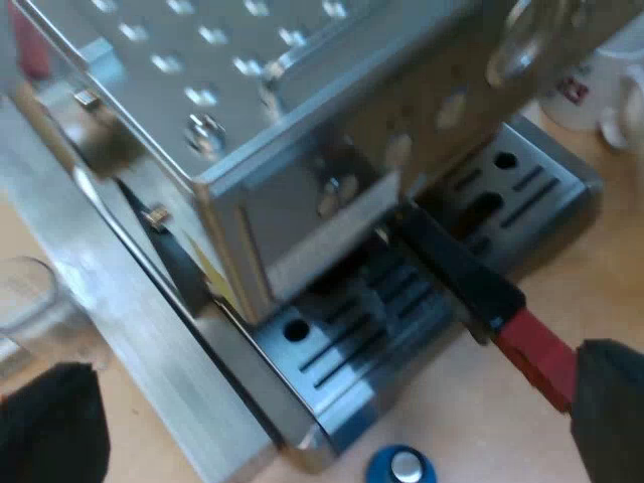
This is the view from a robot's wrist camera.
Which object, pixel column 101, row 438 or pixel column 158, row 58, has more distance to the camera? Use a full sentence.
As for pixel column 101, row 438 and pixel column 158, row 58, the farther away is pixel column 158, row 58.
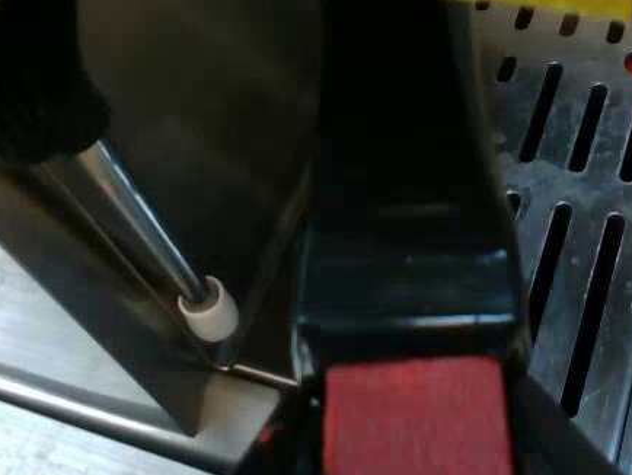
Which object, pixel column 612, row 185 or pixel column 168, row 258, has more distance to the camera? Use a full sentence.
As for pixel column 612, row 185 and pixel column 168, row 258, the farther away is pixel column 612, row 185.
